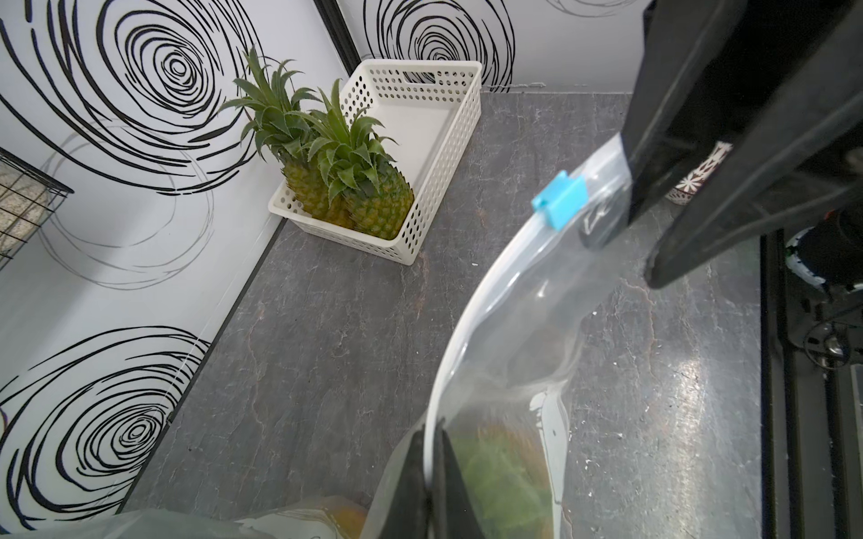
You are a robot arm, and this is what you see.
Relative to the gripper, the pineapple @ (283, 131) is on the left.
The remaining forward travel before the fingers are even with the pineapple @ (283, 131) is 34 cm.
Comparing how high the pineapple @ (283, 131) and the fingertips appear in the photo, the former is higher.
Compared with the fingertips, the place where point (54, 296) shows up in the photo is higher.
